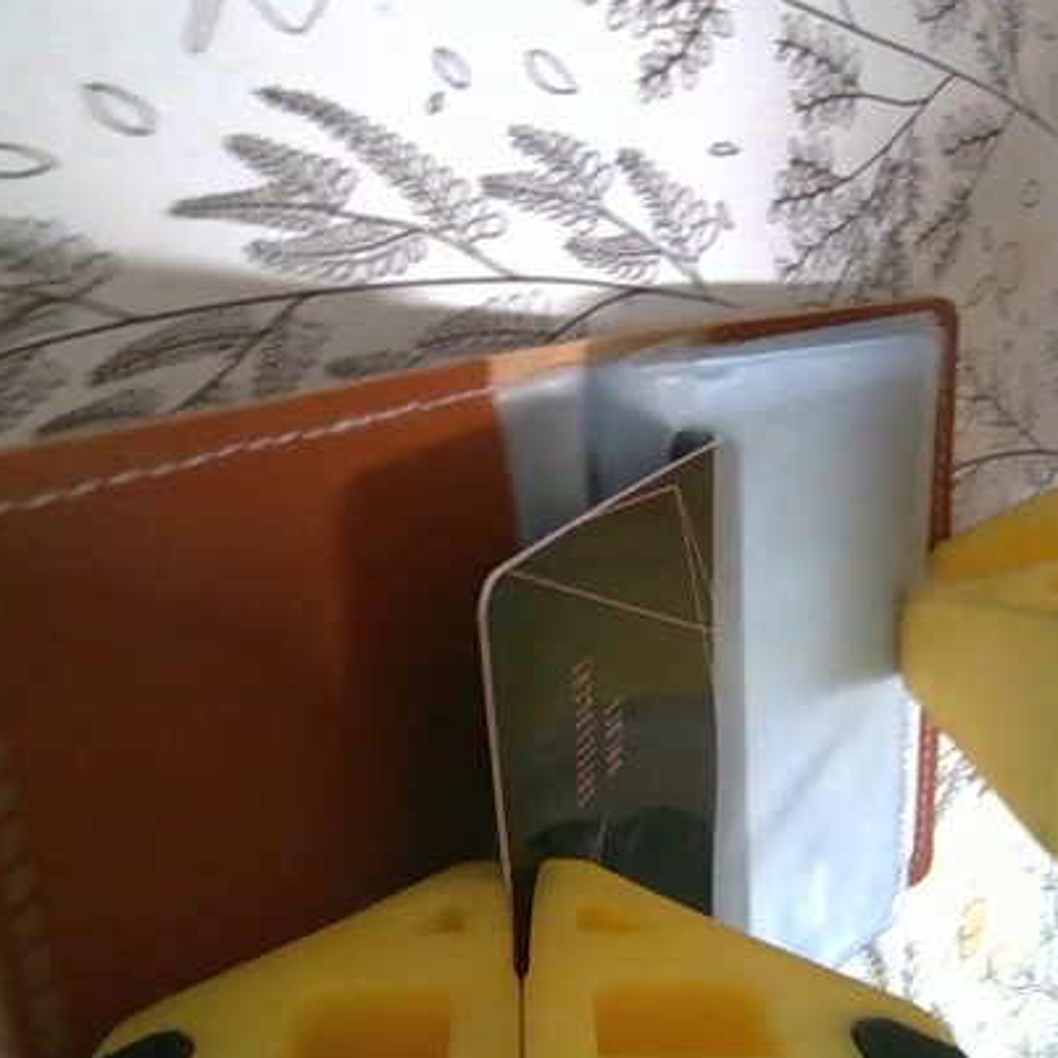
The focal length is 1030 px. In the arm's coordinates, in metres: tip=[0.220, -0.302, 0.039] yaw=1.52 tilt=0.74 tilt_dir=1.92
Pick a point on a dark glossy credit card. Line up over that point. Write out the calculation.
Dark glossy credit card: pixel (611, 669)
Going straight down, the gripper lands at: (403, 839)
Gap right in the picture ≈ 0.014 m
Gap up in the picture ≈ 0.020 m
Picture right, in the arm's axes = (cos(yaw), sin(yaw)) = (cos(1.52), sin(1.52)) = (0.051, 0.999)
Picture up, in the arm's axes = (-sin(yaw), cos(yaw)) = (-0.999, 0.051)
Move = gap right × picture right + gap up × picture up = 0.014 × (0.051, 0.999) + 0.020 × (-0.999, 0.051) = (-0.019, 0.015) m
Target = tip + move = (0.220, -0.302) + (-0.019, 0.015) = (0.201, -0.287) m
Distance to move = √((-0.019)² + 0.015²) = 0.024 m
Lined up already (within 0.02 m)? 0.024 ≥ 0.02, so no
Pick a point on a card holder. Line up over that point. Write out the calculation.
Card holder: pixel (206, 669)
Going straight down, the gripper lands at: (403, 839)
Gap right in the picture ≈ -0.019 m
Gap up in the picture ≈ 0.022 m
Picture right, in the arm's axes = (cos(yaw), sin(yaw)) = (cos(1.52), sin(1.52)) = (0.051, 0.999)
Picture up, in the arm's axes = (-sin(yaw), cos(yaw)) = (-0.999, 0.051)
Move = gap right × picture right + gap up × picture up = -0.019 × (0.051, 0.999) + 0.022 × (-0.999, 0.051) = (-0.023, -0.018) m
Target = tip + move = (0.220, -0.302) + (-0.023, -0.018) = (0.197, -0.320) m
Distance to move = √((-0.023)² + (-0.018)²) = 0.029 m
Lined up already (within 0.02 m)? 0.029 ≥ 0.02, so no
